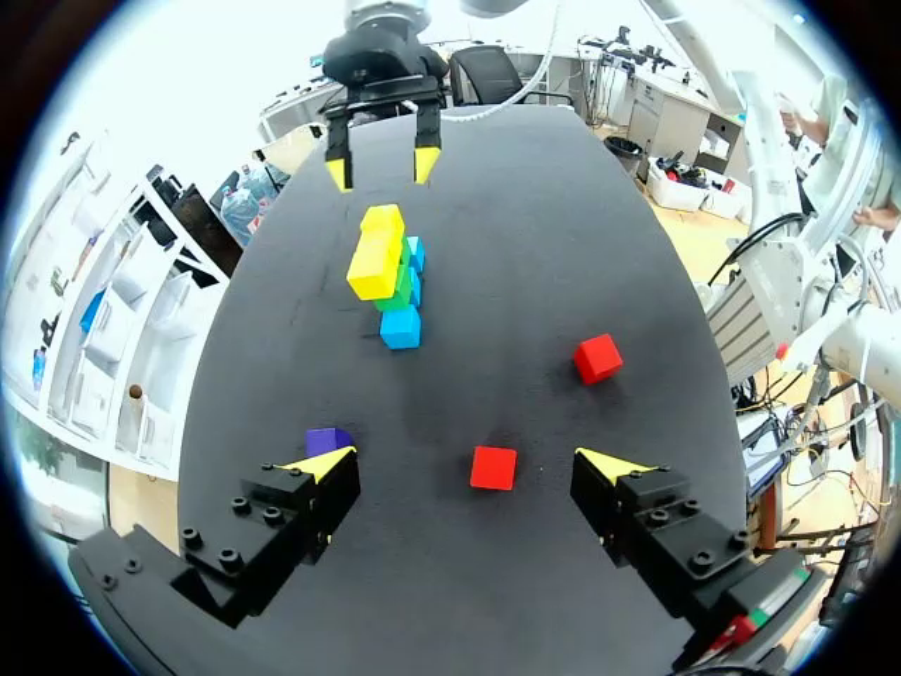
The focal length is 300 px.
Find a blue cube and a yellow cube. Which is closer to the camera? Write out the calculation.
Blue cube: at (401, 324), depth ≈ 26.0 cm
Yellow cube: at (376, 257), depth ≈ 22.2 cm
Comparison: 22.2 < 26.0
Closer: yellow cube
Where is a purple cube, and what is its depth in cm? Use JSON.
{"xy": [327, 440], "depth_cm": 21.8}
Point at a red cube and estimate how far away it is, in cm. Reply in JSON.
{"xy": [599, 359], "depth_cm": 22.6}
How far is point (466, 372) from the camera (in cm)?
26.6
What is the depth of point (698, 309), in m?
0.27
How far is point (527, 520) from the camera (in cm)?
20.2
